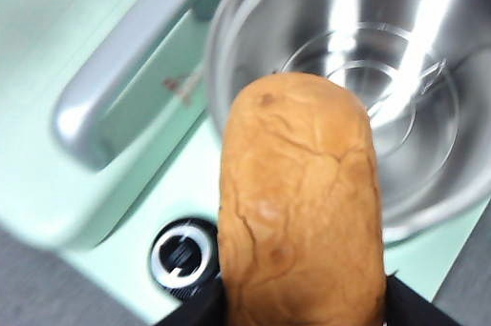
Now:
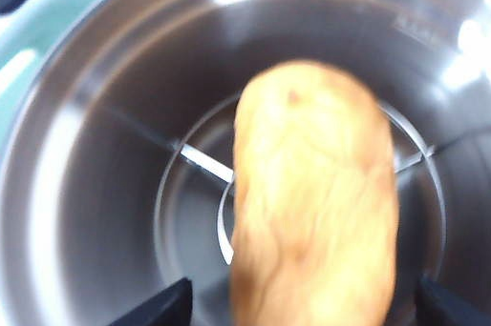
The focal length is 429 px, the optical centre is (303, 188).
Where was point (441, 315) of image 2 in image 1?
on the gripper
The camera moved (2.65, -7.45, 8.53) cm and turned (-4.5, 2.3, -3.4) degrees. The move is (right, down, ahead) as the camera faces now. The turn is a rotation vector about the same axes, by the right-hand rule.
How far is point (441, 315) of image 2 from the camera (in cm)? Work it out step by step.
Same point in image 1: it moves with the camera, so can't triangulate
Depth ≈ 10.0 cm
